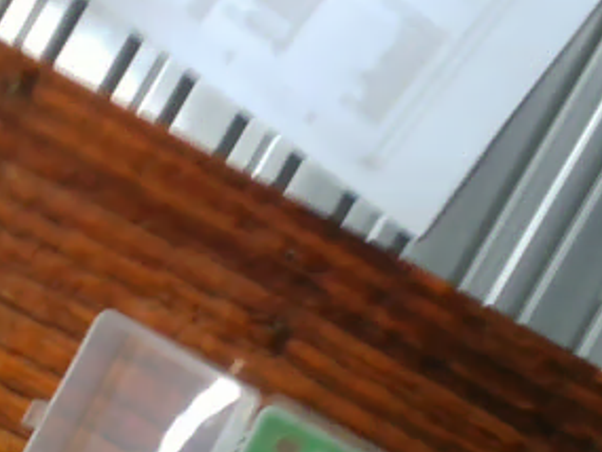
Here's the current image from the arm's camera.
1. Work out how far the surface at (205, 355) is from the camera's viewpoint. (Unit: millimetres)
556 millimetres
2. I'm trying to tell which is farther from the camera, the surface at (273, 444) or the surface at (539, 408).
the surface at (539, 408)
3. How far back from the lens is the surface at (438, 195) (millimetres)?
570 millimetres
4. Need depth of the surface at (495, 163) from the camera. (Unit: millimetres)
575 millimetres
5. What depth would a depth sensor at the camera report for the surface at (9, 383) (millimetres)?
547 millimetres
